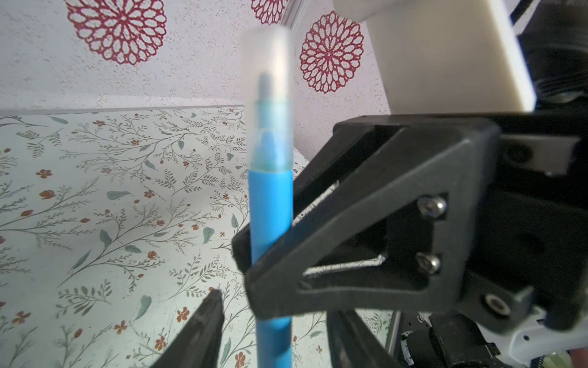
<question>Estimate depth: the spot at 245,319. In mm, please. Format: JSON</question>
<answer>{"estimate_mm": 314}</answer>
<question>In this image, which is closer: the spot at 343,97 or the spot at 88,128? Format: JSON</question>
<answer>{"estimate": "spot at 88,128"}</answer>
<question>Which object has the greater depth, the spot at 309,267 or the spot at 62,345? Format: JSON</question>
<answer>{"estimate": "spot at 62,345"}</answer>
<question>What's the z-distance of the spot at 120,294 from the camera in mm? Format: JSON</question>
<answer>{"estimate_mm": 266}</answer>
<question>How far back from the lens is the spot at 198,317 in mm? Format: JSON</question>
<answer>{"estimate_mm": 74}</answer>
